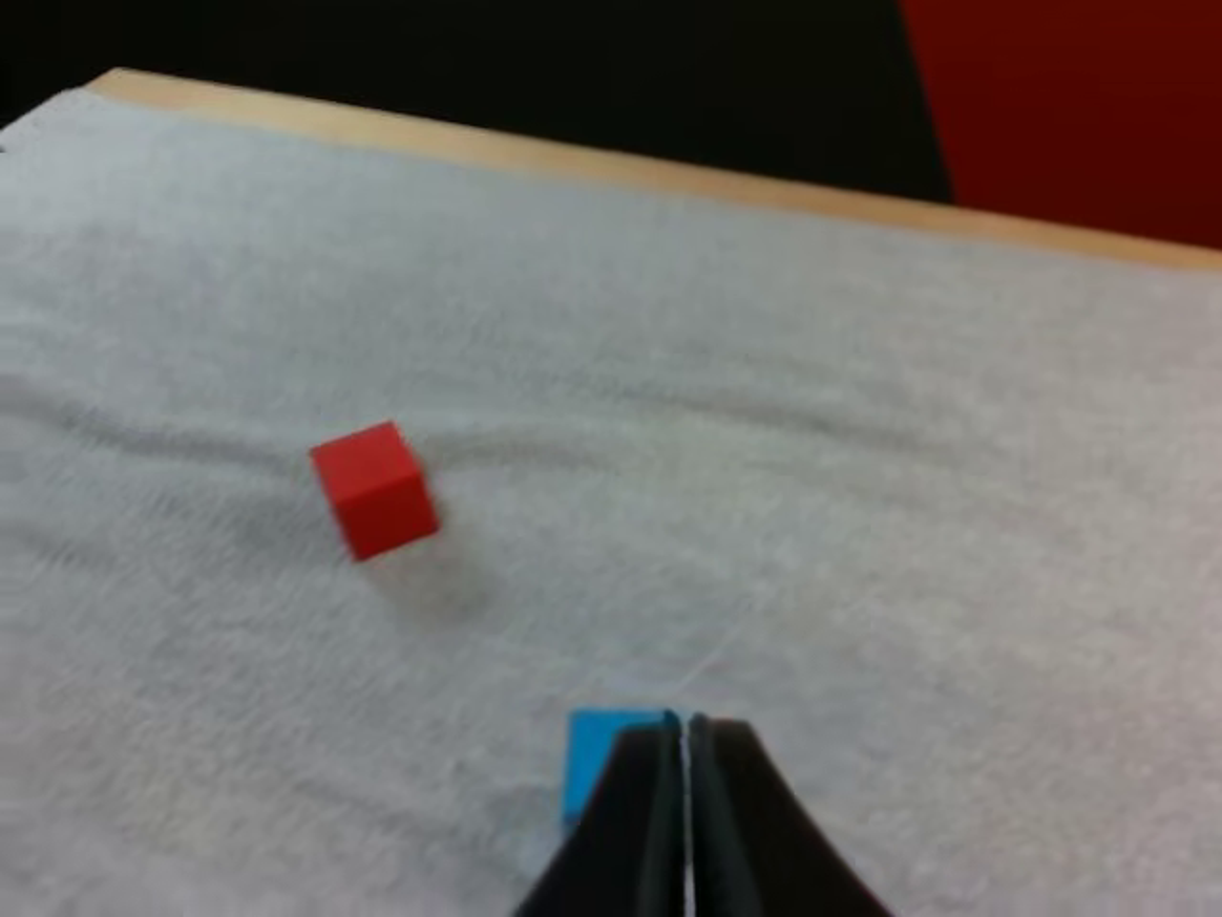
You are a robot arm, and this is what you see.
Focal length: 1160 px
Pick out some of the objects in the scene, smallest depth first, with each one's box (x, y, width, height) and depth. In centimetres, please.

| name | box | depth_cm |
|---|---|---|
| blue cube | [561, 709, 103, 124] | 40.1 |
| red cube | [311, 422, 128, 138] | 48.7 |

